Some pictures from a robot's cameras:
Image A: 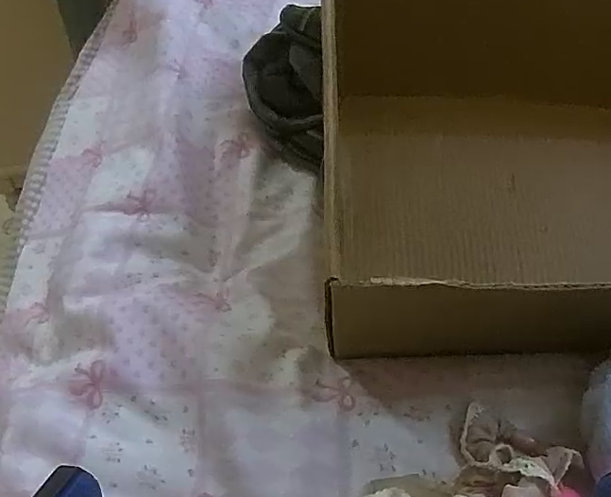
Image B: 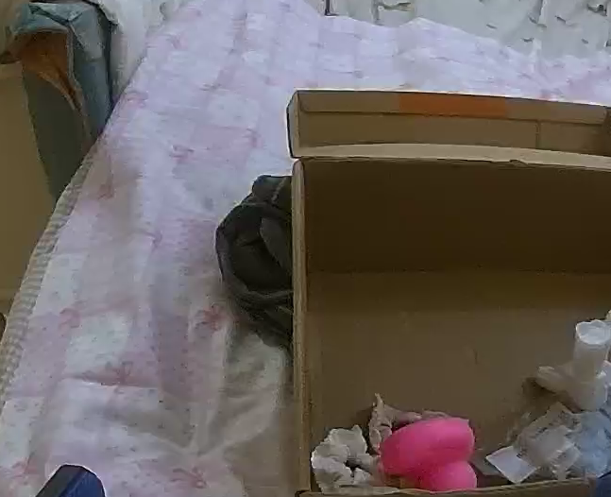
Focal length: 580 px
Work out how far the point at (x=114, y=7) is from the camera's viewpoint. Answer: ~54.6 cm
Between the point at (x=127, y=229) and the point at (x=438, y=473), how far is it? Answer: ~31.4 cm
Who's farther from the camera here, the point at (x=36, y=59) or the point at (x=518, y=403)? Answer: the point at (x=36, y=59)
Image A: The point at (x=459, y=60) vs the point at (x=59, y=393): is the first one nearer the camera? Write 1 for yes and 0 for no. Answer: 0
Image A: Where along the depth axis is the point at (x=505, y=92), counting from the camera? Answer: ~36.5 cm
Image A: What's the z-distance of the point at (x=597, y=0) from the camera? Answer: ~28.4 cm
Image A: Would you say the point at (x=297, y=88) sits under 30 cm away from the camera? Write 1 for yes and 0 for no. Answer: 0
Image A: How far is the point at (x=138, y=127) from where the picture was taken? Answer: ~40.6 cm
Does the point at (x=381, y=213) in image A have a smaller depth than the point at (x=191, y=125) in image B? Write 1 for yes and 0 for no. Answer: 1
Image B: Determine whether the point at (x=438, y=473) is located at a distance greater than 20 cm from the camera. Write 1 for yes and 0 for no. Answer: 1
